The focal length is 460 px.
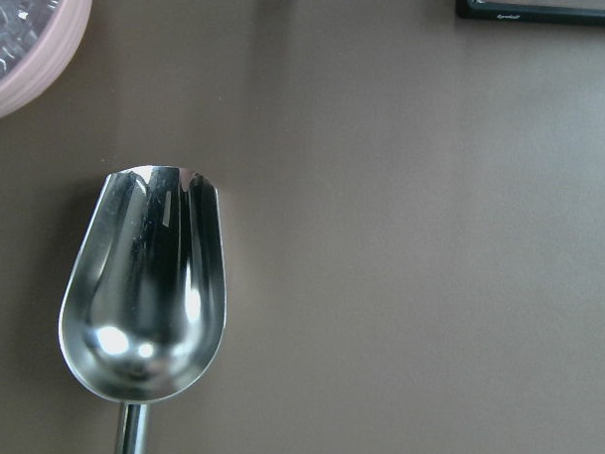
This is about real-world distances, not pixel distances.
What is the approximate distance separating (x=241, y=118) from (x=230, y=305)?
0.129 m

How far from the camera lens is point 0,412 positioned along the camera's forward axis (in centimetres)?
30.7

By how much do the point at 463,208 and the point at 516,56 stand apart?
11.6 cm

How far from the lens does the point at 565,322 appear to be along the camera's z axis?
0.339 m

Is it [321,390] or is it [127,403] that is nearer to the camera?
[127,403]

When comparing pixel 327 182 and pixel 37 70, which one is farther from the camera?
pixel 327 182

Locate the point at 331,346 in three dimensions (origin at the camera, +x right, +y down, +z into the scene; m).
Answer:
(0.020, 0.084, 0.325)

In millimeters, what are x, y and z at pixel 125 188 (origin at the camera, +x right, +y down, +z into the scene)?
(-112, -25, 290)

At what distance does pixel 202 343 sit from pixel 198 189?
99 mm

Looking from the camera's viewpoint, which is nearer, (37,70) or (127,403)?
(37,70)

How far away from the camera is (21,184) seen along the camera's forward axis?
0.303m

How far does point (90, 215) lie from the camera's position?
0.308 m

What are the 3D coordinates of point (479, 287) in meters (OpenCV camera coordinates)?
(0.128, 0.044, 0.333)

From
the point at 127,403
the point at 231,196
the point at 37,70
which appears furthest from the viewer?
the point at 231,196

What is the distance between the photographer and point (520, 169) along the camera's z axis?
0.333 meters

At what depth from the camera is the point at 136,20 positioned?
307 mm

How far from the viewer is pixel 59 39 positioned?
8.88 inches

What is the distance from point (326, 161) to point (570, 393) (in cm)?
25.0

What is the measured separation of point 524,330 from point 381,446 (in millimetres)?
133

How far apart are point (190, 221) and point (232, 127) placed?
71 mm

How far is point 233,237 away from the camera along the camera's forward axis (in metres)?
0.317

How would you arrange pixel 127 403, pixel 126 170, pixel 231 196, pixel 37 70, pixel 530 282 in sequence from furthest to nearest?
1. pixel 530 282
2. pixel 231 196
3. pixel 126 170
4. pixel 127 403
5. pixel 37 70

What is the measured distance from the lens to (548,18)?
32.5cm
